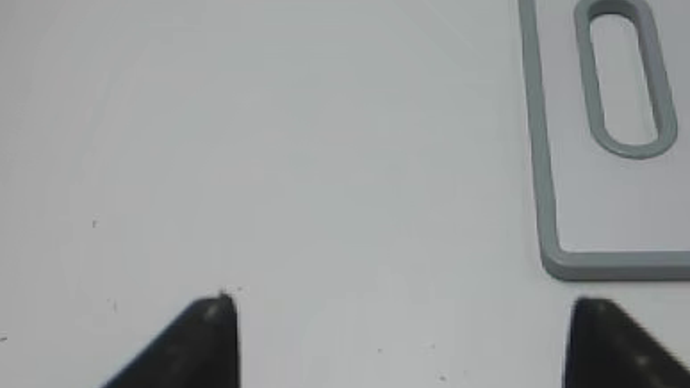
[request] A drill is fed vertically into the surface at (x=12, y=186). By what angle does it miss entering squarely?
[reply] 0 degrees
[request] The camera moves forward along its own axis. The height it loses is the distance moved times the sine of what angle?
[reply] 54 degrees
